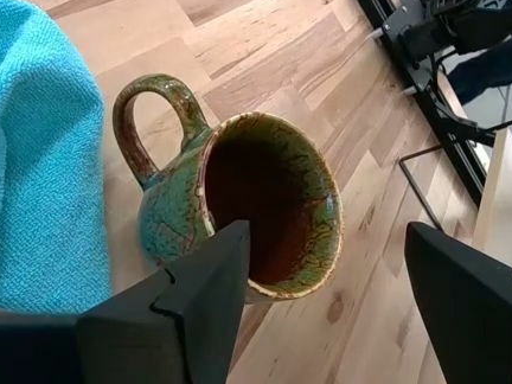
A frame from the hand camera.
If the gripper's shell got scuffed by the brown-lined mug, which side, right or left in the camera's view, would the scuff most likely be on?
Answer: left
If someone wants to set a spoon beside the brown-lined mug on the side opposite the gripper, which side, left or right, in the camera's view should they use?
Answer: left
To centre the turquoise cloth seen at <14, 249> in the next shot, should the wrist yaw left or right?
Answer: left
